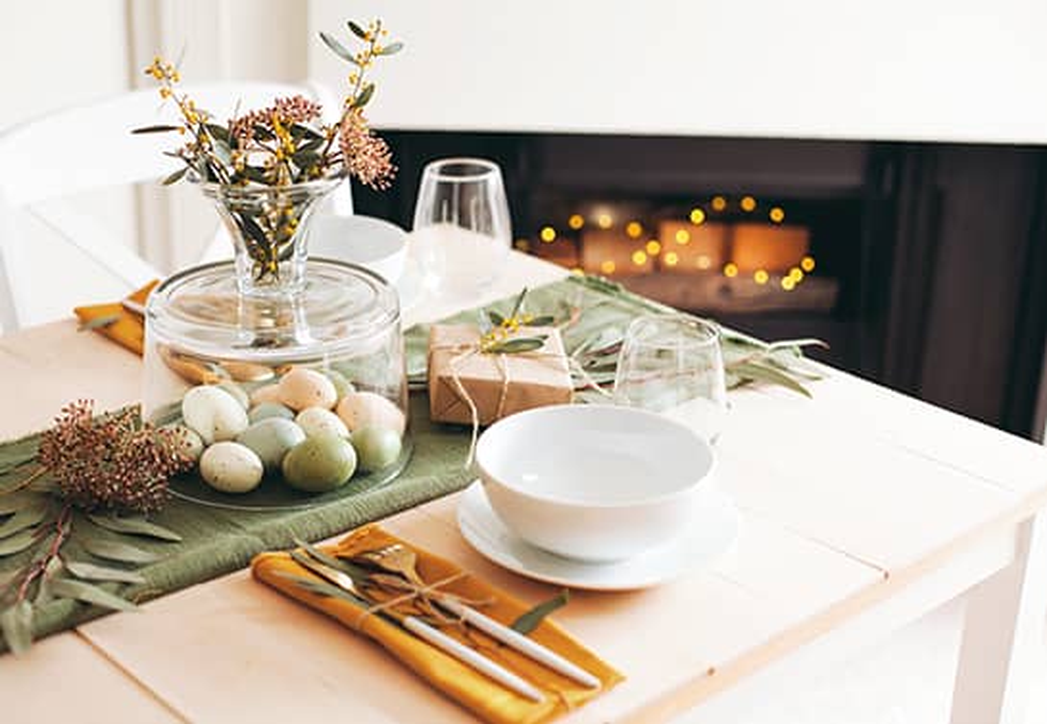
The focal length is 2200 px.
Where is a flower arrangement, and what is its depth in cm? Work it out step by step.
Position in the image: (281, 150)
Opposite edges: (164, 183), (402, 47)
Apparent size = √((402 − 164)² + (183 − 47)²) = 274 px
True size ≈ 18.8 cm
Distance = focal length × true size / apparent size = 2200 × 18.8 / 274 = 150.9 cm
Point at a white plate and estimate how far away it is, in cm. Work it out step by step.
Position in the image: (602, 575)
Opposite edges: (469, 544), (729, 548)
Apparent size = √((729 − 469)² + (548 − 544)²) = 260 px
True size ≈ 17.2 cm
Distance = focal length × true size / apparent size = 2200 × 17.2 / 260 = 145.5 cm
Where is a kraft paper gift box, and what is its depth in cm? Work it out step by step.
Position in the image: (492, 375)
Opposite edges: (429, 377), (569, 373)
Apparent size = √((569 − 429)² + (377 − 373)²) = 140 px
True size ≈ 10.4 cm
Distance = focal length × true size / apparent size = 2200 × 10.4 / 140 = 163.4 cm
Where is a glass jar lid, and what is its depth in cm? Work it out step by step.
Position in the image: (273, 317)
Opposite edges: (146, 315), (398, 310)
Apparent size = √((398 − 146)² + (315 − 310)²) = 252 px
True size ≈ 17.8 cm
Distance = focal length × true size / apparent size = 2200 × 17.8 / 252 = 155.4 cm
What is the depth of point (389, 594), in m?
1.415
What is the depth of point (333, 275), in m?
1.620
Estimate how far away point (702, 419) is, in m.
1.550
